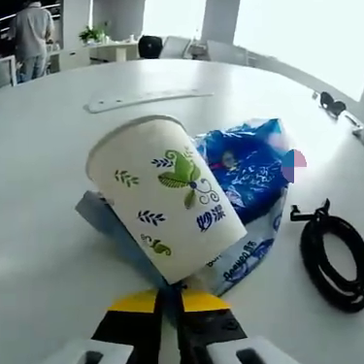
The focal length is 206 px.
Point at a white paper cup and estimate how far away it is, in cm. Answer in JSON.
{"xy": [167, 198], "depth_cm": 9.9}
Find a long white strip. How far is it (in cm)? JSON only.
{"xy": [144, 101], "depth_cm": 35.9}
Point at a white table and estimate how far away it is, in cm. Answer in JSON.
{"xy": [26, 140], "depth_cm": 24.8}
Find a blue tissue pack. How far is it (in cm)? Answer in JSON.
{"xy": [250, 174], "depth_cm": 16.9}
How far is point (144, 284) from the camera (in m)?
0.130
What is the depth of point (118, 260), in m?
0.140
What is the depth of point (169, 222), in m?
0.100
